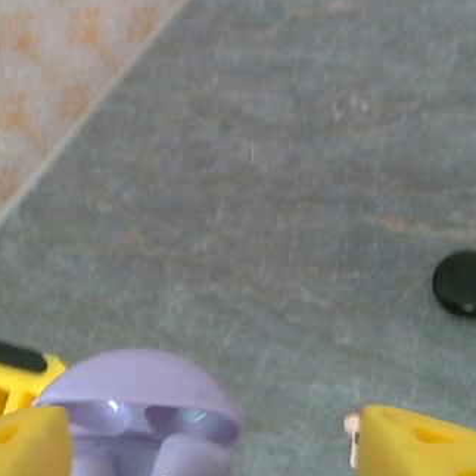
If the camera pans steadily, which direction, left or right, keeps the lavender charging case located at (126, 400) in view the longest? left
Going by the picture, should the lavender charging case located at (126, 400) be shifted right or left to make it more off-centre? left
